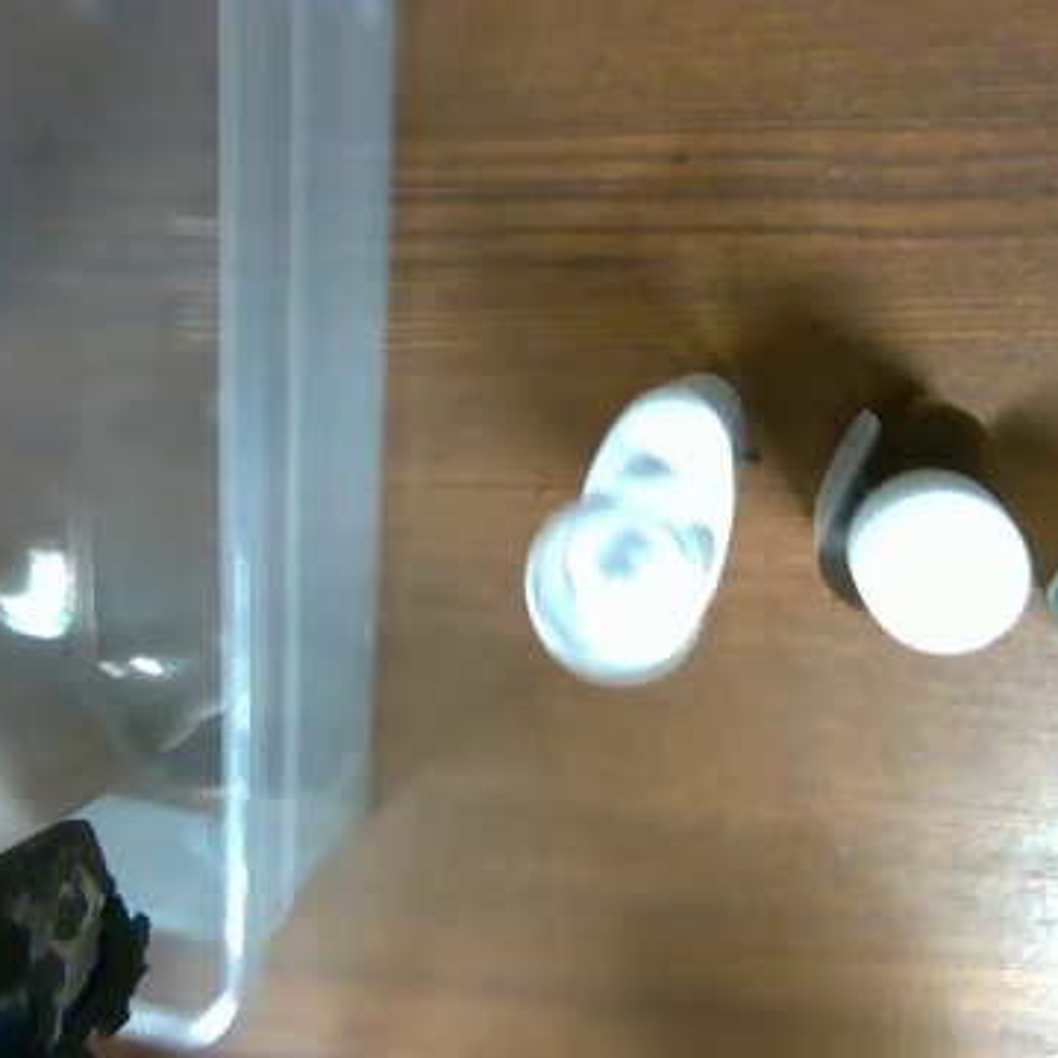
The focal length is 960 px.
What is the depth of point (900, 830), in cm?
30.1
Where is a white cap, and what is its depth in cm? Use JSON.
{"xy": [938, 548], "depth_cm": 17.4}
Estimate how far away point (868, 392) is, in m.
0.277
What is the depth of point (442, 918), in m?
0.346
